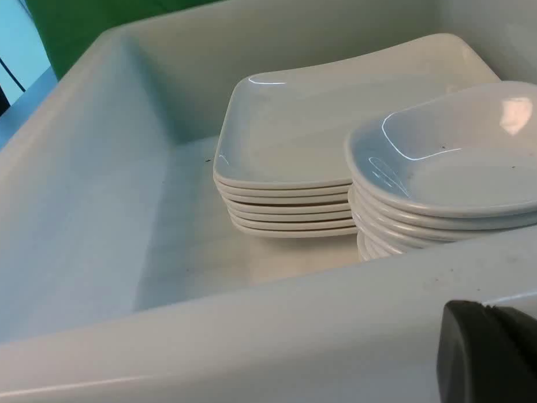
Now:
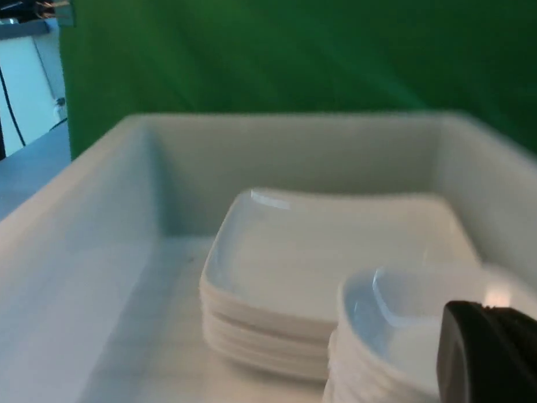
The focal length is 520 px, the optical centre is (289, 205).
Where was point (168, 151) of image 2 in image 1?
[155, 57]
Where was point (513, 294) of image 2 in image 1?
[535, 103]
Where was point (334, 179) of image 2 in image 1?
[332, 43]
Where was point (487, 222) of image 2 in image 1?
[499, 44]
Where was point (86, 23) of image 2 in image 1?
out of view
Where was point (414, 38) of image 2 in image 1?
out of view
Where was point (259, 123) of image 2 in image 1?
[239, 2]
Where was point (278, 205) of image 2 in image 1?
[278, 83]
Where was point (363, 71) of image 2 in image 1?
out of view
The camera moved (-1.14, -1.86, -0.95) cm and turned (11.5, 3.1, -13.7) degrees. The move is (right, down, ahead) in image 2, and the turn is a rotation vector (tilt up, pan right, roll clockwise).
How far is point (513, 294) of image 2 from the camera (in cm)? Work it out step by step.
Same point in image 1: (535, 103)
Lens distortion: small
Without the rotation = (535, 103) rotated by (-11.5, -3.1, 13.7) degrees = (504, 264)
Parallax in y = 264 - 294 = -30 px
Pixels from centre = 264 - 205 = 59 px
Depth = (focal length * move down - pixels from centre * move ahead) / parallax = (520 * (-1.86) - 59 * (-0.95)) / (-30) = (-967.2 - (-56.05)) / (-30) = -911.15 / (-30) = 30.4 cm
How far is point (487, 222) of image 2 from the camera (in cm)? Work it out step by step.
Same point in image 1: (499, 44)
Lens distortion: small
Without the rotation = (499, 44) rotated by (-11.5, -3.1, 13.7) degrees = (479, 202)
Parallax in y = 202 - 222 = -20 px
Pixels from centre = 202 - 205 = -3 px
Depth = (focal length * move down - pixels from centre * move ahead) / parallax = (520 * (-1.86) - (-3) * (-0.95)) / (-20) = (-967.2 - 2.85) / (-20) = -970.05 / (-20) = 48.5 cm
